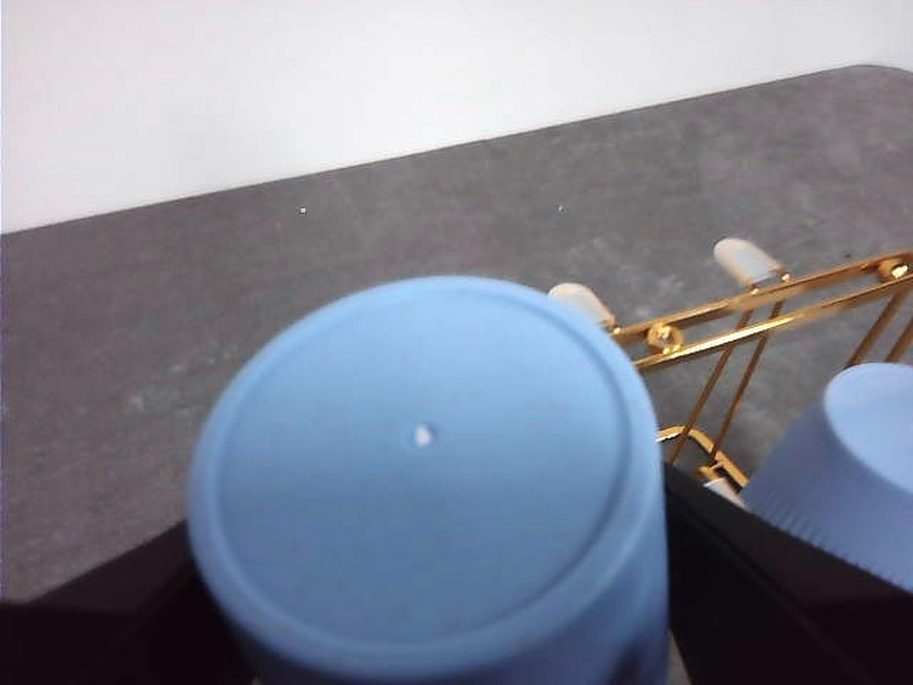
closer object to fingertips the held cup at <430, 493> vs the racked cup at <849, 463> = held cup
the gold top bar at <771, 300> L/R = right
camera depth of the gold top bar at <771, 300> (m) = 0.243
